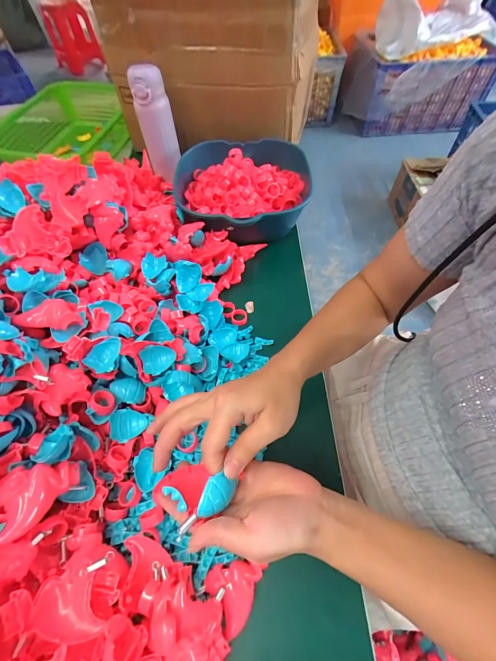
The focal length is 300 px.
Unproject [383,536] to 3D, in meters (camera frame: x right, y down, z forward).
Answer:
(0.114, 0.174, 0.255)

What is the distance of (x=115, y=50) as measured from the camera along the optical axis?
62.6 centimetres

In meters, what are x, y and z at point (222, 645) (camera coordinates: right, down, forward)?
(-0.023, 0.292, 0.281)

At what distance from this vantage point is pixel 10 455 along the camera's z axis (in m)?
0.301

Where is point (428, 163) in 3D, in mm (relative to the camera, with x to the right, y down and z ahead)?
(963, -893, 1624)

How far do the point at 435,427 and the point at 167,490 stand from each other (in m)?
0.283

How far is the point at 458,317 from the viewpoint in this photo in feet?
0.905

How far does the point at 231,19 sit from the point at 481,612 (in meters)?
0.860

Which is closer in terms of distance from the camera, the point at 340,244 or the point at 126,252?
the point at 126,252

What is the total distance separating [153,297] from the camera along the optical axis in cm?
46.9

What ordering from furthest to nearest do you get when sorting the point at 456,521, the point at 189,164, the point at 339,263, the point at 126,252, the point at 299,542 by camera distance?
the point at 339,263
the point at 189,164
the point at 126,252
the point at 456,521
the point at 299,542

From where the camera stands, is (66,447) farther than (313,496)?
Yes

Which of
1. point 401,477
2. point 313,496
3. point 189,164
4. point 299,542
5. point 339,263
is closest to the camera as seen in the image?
point 299,542

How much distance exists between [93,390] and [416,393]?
391 mm

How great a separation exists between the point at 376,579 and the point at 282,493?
97mm

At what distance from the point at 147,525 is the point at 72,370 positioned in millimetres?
193

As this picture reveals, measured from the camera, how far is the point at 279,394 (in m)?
0.271

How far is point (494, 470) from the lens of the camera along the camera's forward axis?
0.231m

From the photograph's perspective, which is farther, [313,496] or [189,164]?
[189,164]

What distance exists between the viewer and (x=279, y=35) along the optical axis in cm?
54.2

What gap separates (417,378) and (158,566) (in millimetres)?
344

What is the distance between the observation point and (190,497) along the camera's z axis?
271 mm

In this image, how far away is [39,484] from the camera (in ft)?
0.947
